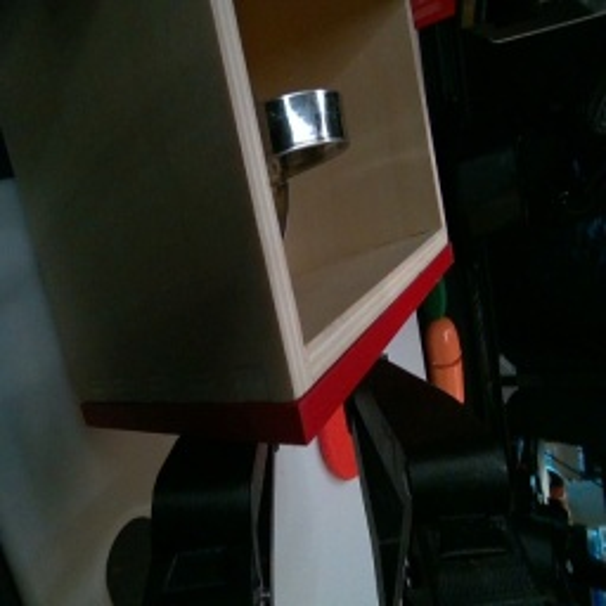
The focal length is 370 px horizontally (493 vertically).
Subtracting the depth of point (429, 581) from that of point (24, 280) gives 42mm.
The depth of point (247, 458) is 83mm.
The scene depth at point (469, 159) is 462mm.
